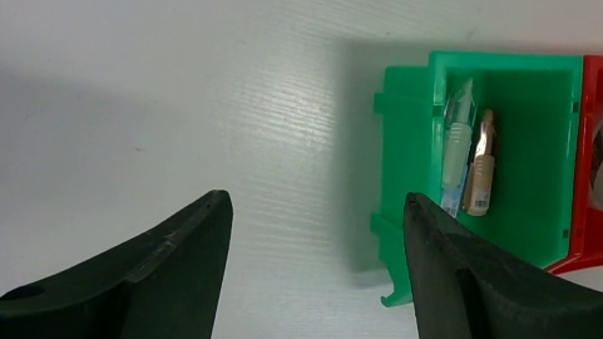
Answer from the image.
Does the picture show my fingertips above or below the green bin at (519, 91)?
The fingertips appear below the green bin at (519, 91) in the picture.
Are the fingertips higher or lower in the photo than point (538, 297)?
The fingertips are higher in the photo.
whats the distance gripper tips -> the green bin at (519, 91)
Close to 0.257 metres.
